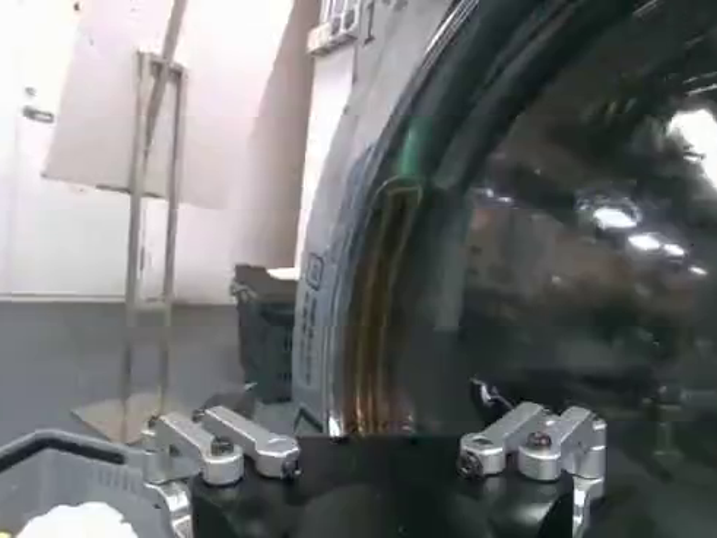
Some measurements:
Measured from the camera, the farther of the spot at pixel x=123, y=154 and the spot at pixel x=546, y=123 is the spot at pixel x=123, y=154.
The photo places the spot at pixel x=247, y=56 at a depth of 146 cm.
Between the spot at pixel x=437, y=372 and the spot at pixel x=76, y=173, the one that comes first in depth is the spot at pixel x=437, y=372.
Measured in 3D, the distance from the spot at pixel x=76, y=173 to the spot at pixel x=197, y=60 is 46 cm.
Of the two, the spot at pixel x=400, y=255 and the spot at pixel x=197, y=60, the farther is the spot at pixel x=197, y=60.
